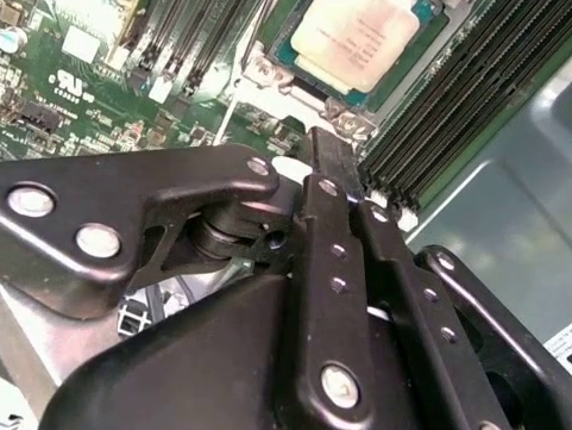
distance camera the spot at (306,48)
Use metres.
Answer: 0.194 m
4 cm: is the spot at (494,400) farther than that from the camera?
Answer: yes
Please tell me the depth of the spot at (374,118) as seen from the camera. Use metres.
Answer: 0.221 m
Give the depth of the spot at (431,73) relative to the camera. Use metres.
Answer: 0.210 m
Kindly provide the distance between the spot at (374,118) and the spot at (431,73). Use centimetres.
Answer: 3.2 cm
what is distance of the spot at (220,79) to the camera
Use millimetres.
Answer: 209 mm
